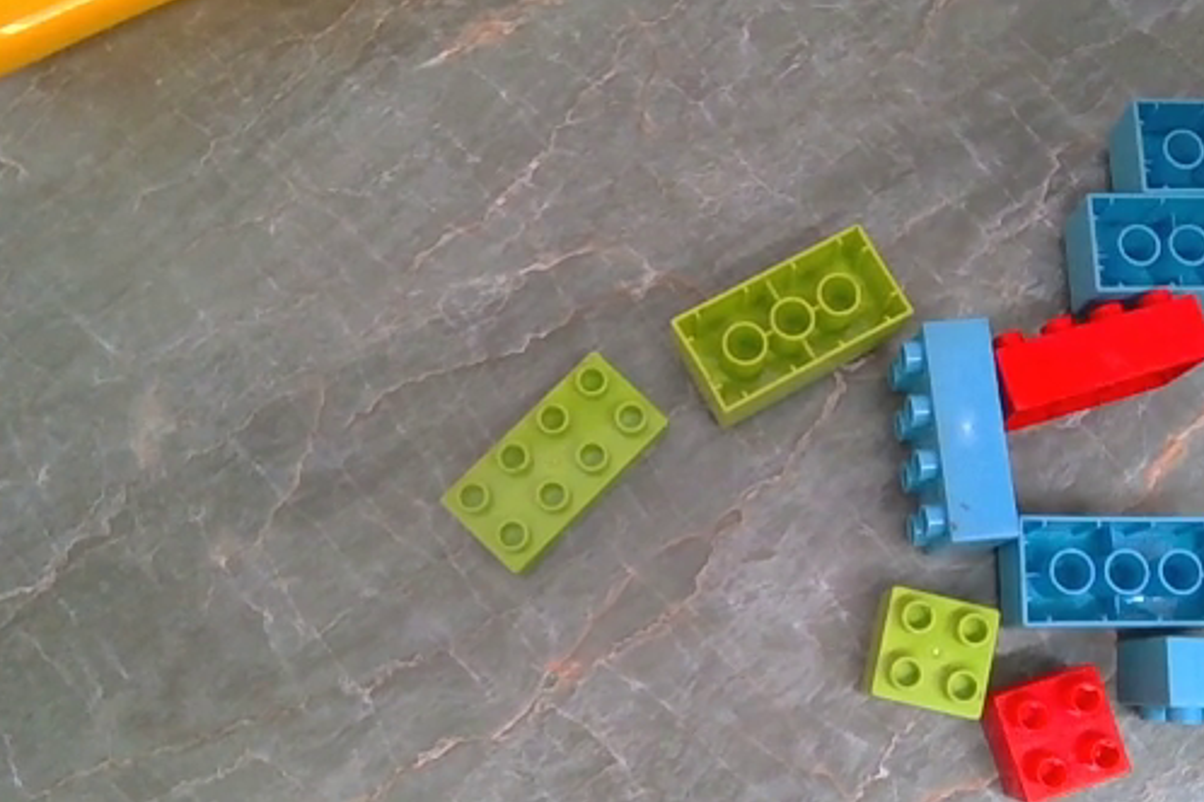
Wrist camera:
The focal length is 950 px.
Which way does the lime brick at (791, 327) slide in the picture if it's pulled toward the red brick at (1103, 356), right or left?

right

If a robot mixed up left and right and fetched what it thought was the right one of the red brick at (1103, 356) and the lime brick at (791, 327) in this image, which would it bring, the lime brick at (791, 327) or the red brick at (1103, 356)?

the lime brick

